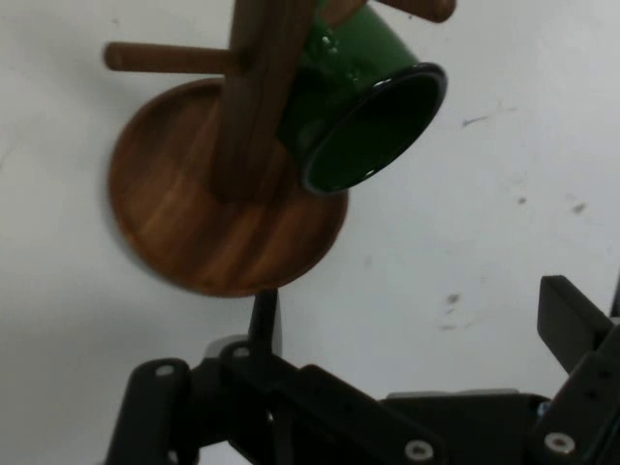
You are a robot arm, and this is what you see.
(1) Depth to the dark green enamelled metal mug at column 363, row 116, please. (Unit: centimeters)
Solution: 32.4 cm
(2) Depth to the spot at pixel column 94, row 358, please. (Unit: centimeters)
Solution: 30.8 cm
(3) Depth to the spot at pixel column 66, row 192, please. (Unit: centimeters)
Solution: 33.4 cm
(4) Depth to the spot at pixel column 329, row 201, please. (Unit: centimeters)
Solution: 37.1 cm
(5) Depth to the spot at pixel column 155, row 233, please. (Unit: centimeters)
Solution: 33.2 cm
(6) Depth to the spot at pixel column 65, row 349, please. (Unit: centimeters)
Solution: 30.6 cm
